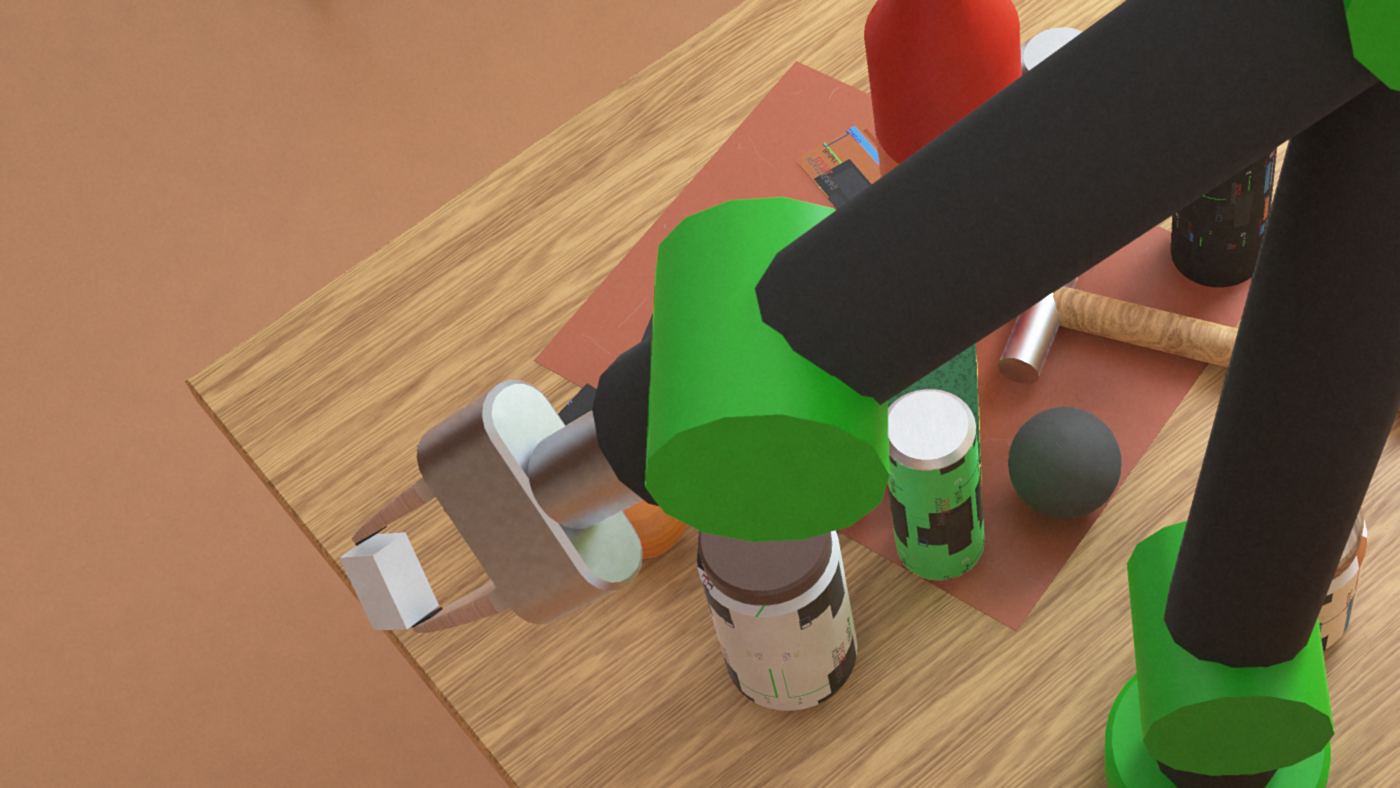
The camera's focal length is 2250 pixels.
Is the block @ (389,581) further away from the camera than the can @ (935,484)?

No.

Is the spot at (952,360) further away from the camera than the spot at (763,570)?

Yes.

Is the spot at (1332,662) further away from the camera than the spot at (21,585)?

No.

Is the ball @ (1064,462) further away from the camera than the spot at (495,57)?

No.

